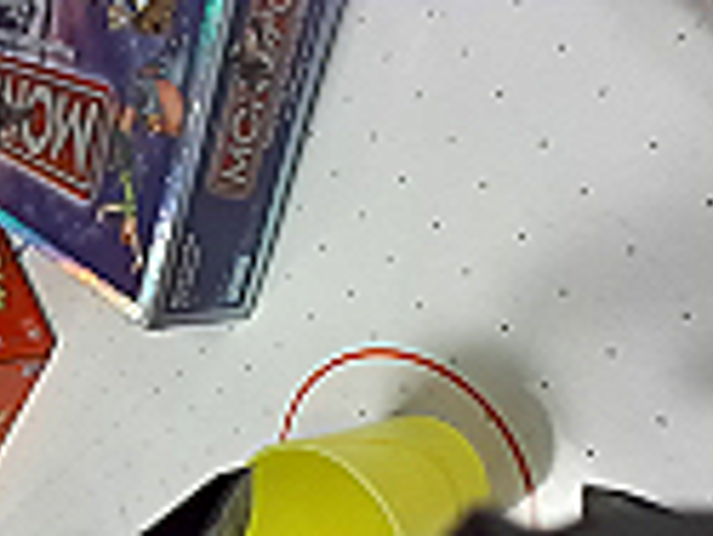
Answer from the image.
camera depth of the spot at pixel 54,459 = 37.7 cm
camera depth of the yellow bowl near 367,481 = 14.4 cm
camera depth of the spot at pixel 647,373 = 17.1 cm
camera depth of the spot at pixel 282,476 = 17.9 cm
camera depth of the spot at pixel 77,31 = 25.2 cm
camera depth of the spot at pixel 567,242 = 18.6 cm
